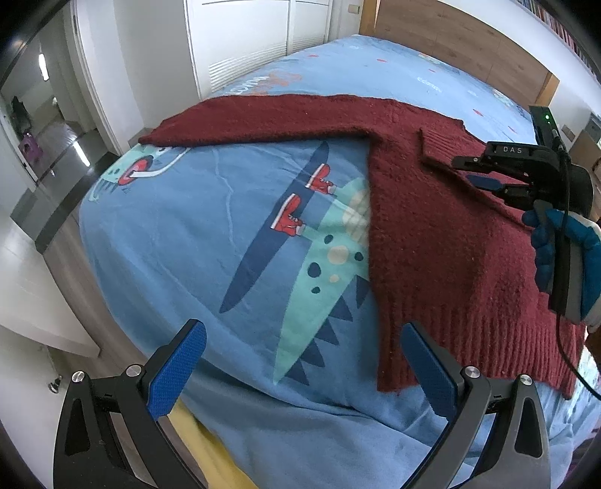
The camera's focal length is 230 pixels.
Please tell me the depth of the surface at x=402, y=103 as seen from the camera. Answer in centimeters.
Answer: 33.1cm
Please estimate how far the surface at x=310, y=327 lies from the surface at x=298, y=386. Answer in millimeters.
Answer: 51mm
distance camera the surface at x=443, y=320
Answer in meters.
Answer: 0.171m
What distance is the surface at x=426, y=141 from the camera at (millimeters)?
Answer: 265mm
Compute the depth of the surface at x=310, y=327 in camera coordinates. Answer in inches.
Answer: 7.1in
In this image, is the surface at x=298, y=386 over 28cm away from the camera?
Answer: Nope
